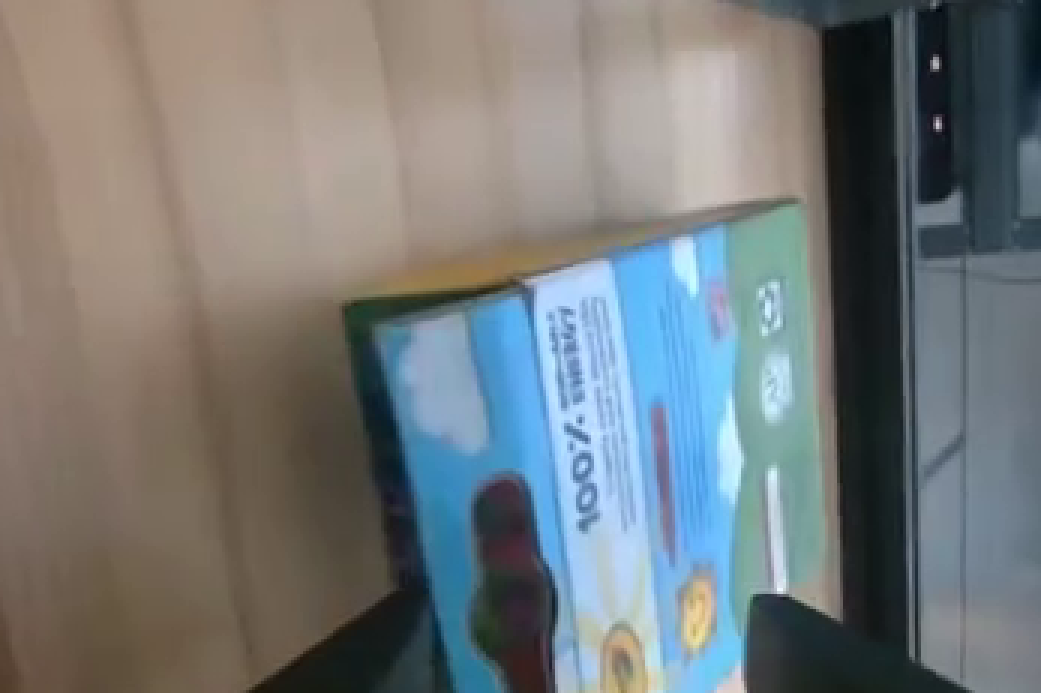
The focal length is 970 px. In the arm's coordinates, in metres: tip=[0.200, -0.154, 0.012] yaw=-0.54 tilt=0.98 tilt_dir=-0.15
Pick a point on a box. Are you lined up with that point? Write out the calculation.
Box: at (589, 382)
Going straight down, the gripper lands at: (579, 622)
Gap right in the picture ~ 0.001 m
Gap up in the picture ~ 0.027 m
Picture right, in the arm's axes = (cos(yaw), sin(yaw)) = (cos(-0.54), sin(-0.54)) = (0.858, -0.514)
Picture up, in the arm's axes = (-sin(yaw), cos(yaw)) = (0.514, 0.858)
Move = gap right * picture right + gap up * picture up = 0.001 * (0.858, -0.514) + 0.027 * (0.514, 0.858) = (0.015, 0.023) m
New position = tip + move = (0.200, -0.154) + (0.015, 0.023) = (0.215, -0.131) m
Length of the move = sqrt(0.015**2 + 0.023**2) = 0.027 m
Lined up (within 0.02 m)? 0.027 >= 0.02, so no
